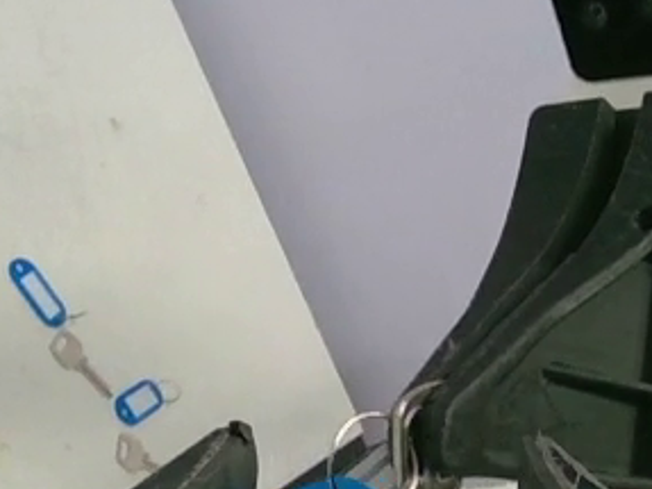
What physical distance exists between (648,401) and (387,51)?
2.369 feet

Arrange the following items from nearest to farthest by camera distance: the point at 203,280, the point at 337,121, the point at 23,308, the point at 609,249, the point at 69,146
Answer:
1. the point at 609,249
2. the point at 23,308
3. the point at 69,146
4. the point at 203,280
5. the point at 337,121

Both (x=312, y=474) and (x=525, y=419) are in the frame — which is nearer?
(x=525, y=419)

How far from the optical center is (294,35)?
925 millimetres

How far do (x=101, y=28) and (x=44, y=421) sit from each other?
14.93 inches

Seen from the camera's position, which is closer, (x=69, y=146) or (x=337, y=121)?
(x=69, y=146)

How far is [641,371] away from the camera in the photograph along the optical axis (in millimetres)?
206

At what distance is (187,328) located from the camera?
69.4cm

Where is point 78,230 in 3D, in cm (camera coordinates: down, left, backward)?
(-0.8, 16.9, -63.7)

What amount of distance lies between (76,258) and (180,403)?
124 mm

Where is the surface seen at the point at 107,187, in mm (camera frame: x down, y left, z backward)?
(-40, 160, -688)

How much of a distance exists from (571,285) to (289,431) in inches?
23.36

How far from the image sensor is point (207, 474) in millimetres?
122

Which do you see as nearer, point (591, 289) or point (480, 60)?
point (591, 289)

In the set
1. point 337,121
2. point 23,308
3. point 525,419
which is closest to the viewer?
point 525,419

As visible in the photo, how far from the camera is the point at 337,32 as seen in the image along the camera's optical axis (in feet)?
2.975

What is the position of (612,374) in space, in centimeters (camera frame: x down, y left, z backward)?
(2.9, -6.5, -19.7)

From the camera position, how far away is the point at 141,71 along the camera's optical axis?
31.78 inches

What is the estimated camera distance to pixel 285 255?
2.926ft

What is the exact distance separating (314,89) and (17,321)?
0.455 meters

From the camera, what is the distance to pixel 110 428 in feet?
1.882

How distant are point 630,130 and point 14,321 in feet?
1.370

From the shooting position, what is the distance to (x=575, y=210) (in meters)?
0.217
